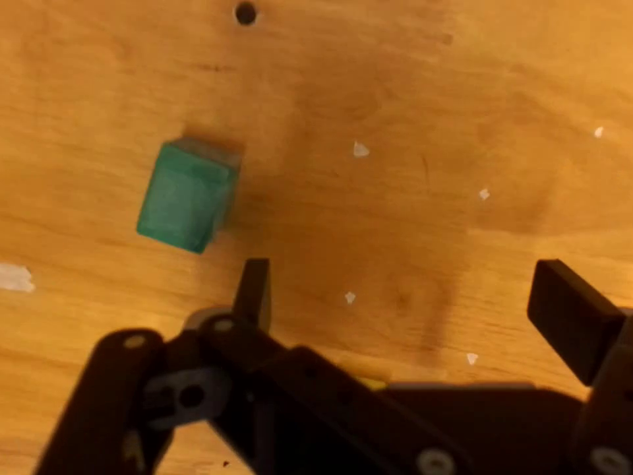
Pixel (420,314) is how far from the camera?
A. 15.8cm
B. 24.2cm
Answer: B
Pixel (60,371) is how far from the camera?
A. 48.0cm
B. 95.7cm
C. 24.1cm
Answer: C
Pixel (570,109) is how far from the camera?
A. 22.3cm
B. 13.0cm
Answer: A
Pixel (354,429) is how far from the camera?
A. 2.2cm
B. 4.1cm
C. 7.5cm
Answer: C
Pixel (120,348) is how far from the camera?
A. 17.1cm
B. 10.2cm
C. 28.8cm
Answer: B
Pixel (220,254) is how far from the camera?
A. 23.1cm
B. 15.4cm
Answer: A
